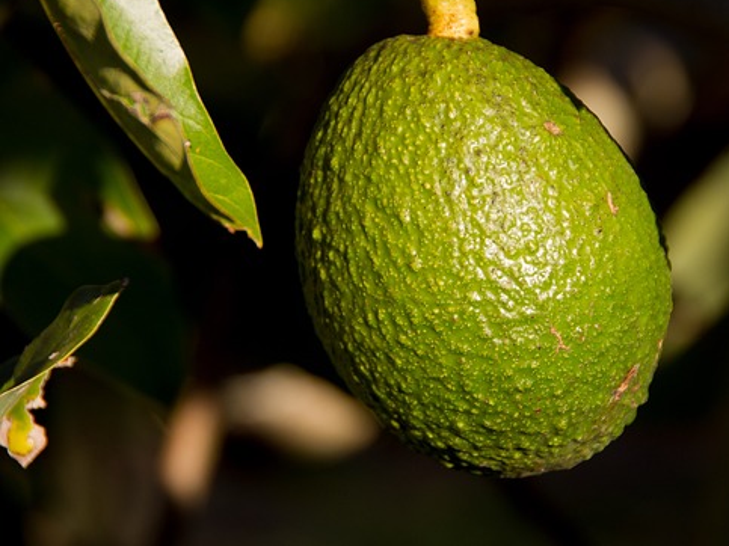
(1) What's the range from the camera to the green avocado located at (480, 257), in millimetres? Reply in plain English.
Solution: The green avocado located at (480, 257) sits 416 millimetres from the camera.
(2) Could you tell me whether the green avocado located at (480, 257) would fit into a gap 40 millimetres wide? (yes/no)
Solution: no
